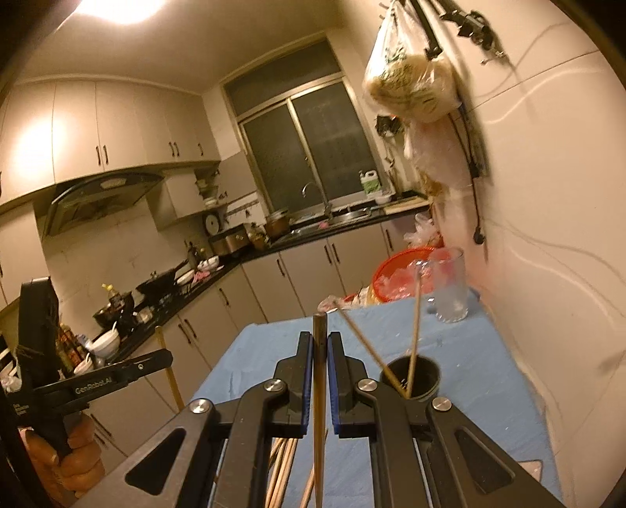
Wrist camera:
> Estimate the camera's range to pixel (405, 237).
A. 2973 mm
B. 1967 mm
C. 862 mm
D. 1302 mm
D
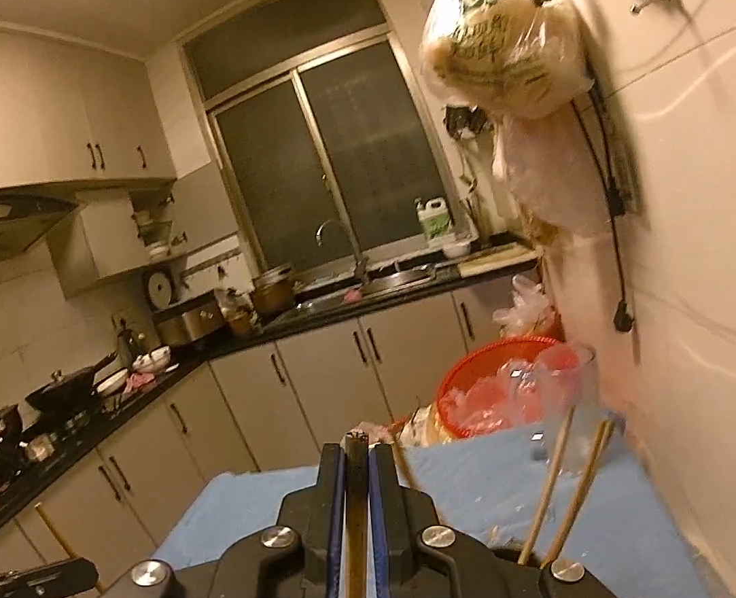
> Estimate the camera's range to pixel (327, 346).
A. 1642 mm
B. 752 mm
A
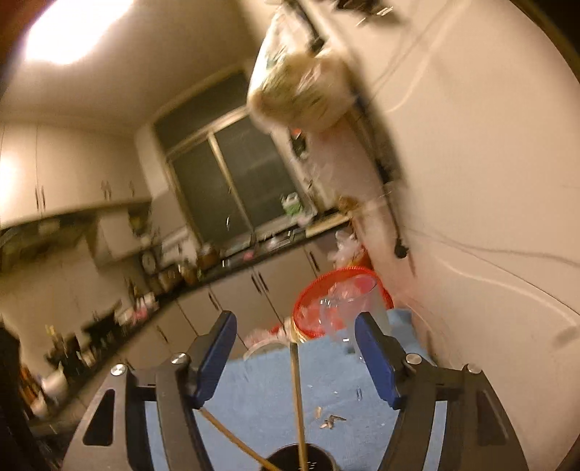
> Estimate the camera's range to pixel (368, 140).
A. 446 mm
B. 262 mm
A
